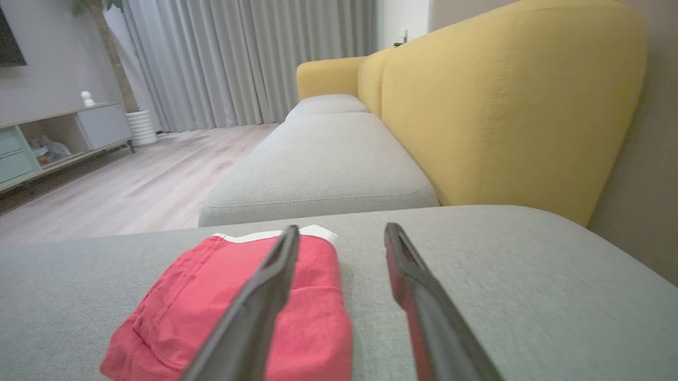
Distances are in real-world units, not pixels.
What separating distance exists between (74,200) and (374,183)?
201.5cm

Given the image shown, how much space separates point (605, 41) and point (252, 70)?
3505 millimetres

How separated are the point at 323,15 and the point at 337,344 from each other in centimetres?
366.2

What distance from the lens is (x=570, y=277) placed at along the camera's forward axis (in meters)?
0.26

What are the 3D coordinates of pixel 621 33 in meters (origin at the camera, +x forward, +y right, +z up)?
(0.398, 0.468, 0.298)

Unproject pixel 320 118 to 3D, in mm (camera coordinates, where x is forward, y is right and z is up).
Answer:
(1300, -97, 465)

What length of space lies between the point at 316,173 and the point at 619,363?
55.7 centimetres

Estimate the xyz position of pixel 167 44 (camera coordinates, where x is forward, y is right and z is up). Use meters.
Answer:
(3.029, -2.059, 2.011)

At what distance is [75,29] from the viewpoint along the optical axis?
2279 mm

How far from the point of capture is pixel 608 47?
0.40 meters

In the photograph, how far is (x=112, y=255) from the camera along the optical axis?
0.35 m

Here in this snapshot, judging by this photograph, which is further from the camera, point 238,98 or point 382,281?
point 238,98

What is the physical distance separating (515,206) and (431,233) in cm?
19.9

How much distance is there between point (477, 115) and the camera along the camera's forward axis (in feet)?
1.62

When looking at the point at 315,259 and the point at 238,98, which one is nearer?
the point at 315,259

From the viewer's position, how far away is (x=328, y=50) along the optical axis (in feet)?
10.28

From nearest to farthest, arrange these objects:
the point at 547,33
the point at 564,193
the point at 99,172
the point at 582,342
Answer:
the point at 582,342, the point at 547,33, the point at 564,193, the point at 99,172

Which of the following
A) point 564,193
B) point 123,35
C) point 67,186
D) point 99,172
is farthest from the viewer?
point 123,35

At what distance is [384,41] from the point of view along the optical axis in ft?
8.81

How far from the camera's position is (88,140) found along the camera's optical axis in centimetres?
206.9

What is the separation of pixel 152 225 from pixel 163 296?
4.135 ft

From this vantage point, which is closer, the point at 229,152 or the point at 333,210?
the point at 333,210

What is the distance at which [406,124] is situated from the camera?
0.95 metres
